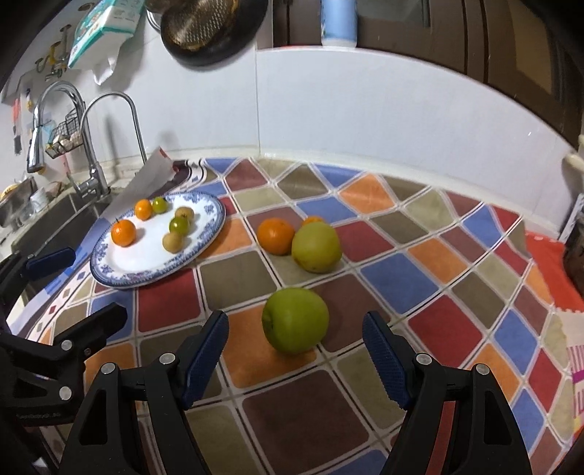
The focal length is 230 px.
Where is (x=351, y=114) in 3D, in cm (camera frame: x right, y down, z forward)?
(8.9, -21.7, 30.1)

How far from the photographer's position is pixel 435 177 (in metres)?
0.32

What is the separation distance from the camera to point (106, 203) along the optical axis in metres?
0.43

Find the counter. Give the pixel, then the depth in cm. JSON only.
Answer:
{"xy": [420, 277], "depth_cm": 22.0}

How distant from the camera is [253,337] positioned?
0.17m

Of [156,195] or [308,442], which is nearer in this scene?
[308,442]

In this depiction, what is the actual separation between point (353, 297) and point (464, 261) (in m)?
0.18

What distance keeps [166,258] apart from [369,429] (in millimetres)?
264

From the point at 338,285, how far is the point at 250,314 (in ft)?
0.29

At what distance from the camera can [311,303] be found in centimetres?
14.9

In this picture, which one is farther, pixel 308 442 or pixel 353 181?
pixel 353 181

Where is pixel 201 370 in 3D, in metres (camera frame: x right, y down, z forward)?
(-0.037, 0.046, 0.074)

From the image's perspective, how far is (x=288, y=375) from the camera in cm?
14.9

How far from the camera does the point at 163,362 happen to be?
0.07m

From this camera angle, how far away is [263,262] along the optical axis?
0.24m

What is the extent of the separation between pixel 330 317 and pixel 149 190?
1.363ft

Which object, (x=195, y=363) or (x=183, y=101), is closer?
(x=195, y=363)

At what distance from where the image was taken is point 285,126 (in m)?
0.35
